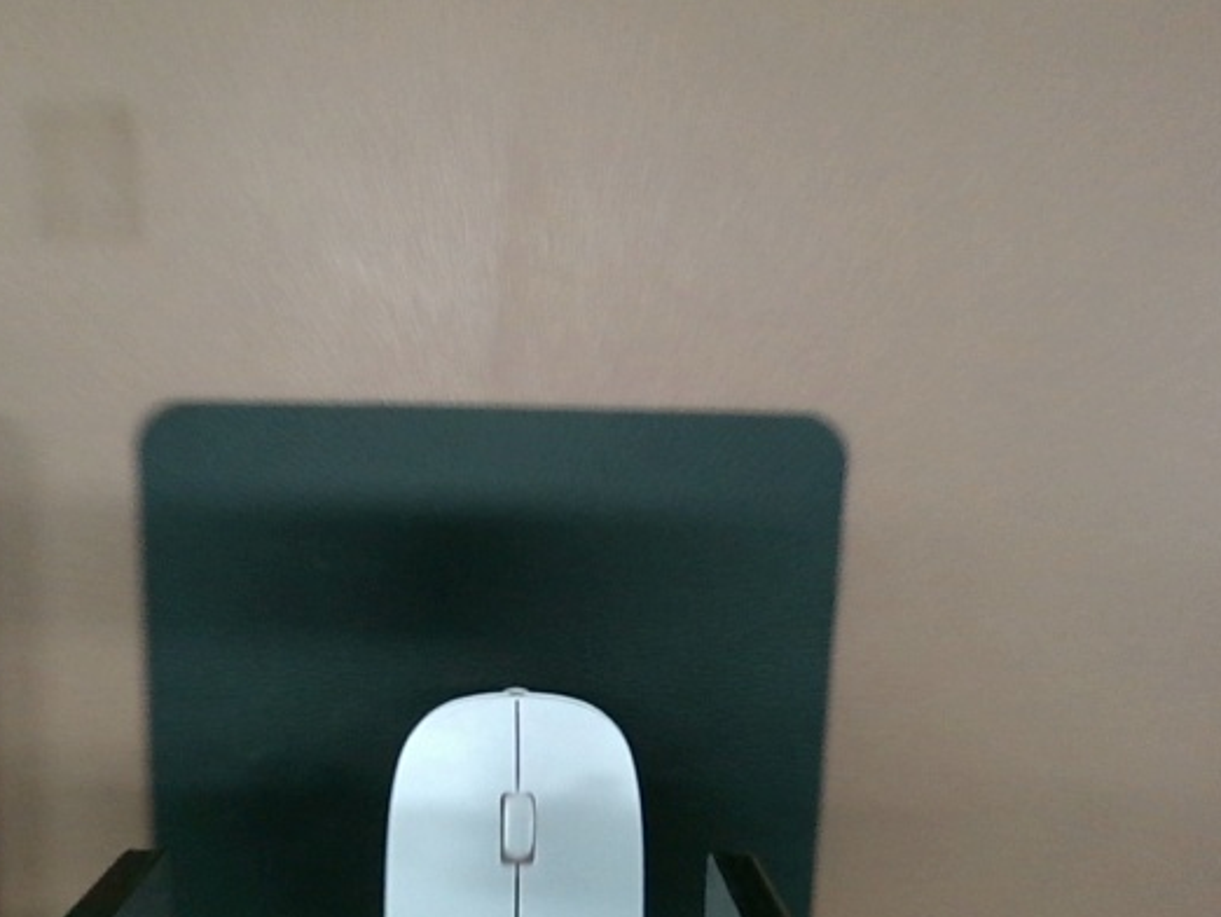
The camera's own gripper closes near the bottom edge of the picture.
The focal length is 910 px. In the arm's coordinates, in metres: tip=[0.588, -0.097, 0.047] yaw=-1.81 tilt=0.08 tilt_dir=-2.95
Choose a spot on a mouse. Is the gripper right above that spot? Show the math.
Mouse: pixel (518, 899)
Where the gripper would land: (447, 775)
Error right in the picture ~ 0.015 m
Error up in the picture ~ -0.028 m
Picture right, in the arm's axes = (cos(yaw), sin(yaw)) = (cos(-1.81), sin(-1.81)) = (-0.237, -0.972)
Picture up, in the arm's axes = (-sin(yaw), cos(yaw)) = (0.972, -0.237)
Move = error right * picture right + error up * picture up = 0.015 * (-0.237, -0.972) + (-0.028) * (0.972, -0.237) = (-0.031, -0.008) m
Goal = tip + move = (0.588, -0.097) + (-0.031, -0.008) = (0.557, -0.105) m
Distance to move = sqrt((-0.031)**2 + (-0.008)**2) = 0.032 m
Lined up (within 0.02 m)? 0.032 >= 0.02, so no
